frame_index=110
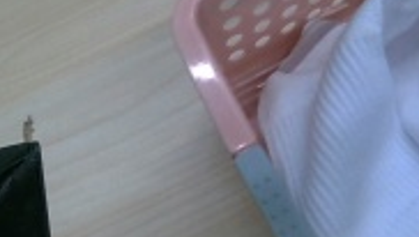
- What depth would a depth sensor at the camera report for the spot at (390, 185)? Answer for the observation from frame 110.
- 204 mm
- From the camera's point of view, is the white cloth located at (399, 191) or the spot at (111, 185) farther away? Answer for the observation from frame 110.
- the spot at (111, 185)
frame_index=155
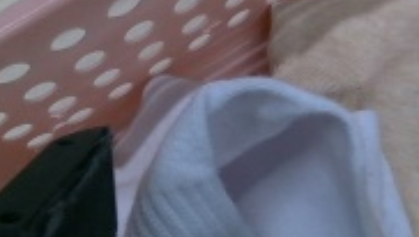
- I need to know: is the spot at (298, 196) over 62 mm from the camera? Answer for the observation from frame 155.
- yes
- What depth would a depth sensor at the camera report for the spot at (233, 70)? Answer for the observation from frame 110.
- 259 mm
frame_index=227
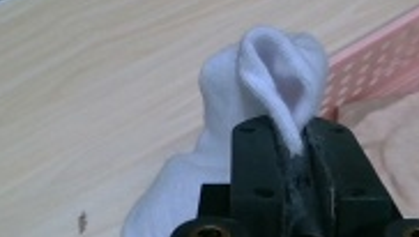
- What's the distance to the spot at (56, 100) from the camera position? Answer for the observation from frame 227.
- 411 mm
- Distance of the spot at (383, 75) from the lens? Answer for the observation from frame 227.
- 361 mm
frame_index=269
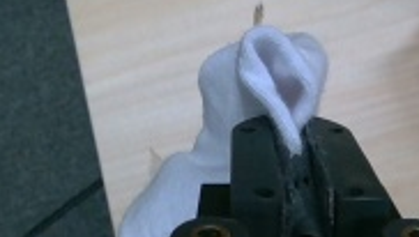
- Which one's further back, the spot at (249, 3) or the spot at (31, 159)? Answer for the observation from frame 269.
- the spot at (31, 159)
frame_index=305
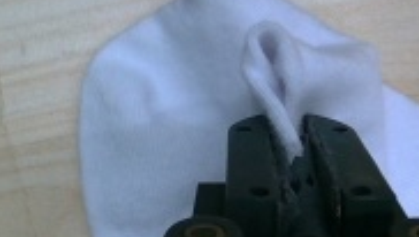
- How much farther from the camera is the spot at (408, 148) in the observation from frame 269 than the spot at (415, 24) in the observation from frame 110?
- 71 mm
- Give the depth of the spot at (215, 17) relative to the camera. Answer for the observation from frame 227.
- 428 mm
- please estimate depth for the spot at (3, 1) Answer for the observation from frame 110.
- 301 mm
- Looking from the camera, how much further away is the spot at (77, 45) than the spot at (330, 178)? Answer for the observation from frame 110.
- 102 mm
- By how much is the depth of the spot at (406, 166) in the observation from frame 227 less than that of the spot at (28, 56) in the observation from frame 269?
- 706 mm
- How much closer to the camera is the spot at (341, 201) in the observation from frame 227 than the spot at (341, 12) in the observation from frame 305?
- 55 mm
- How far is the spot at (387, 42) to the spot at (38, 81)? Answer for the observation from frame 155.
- 106 mm
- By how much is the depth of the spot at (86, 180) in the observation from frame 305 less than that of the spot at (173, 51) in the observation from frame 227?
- 289 mm
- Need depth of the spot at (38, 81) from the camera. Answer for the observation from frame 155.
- 128 mm
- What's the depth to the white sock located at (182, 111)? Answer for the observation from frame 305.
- 110 mm
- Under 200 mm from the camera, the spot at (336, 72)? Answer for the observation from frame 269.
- no
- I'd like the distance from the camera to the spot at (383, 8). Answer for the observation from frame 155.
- 165 mm
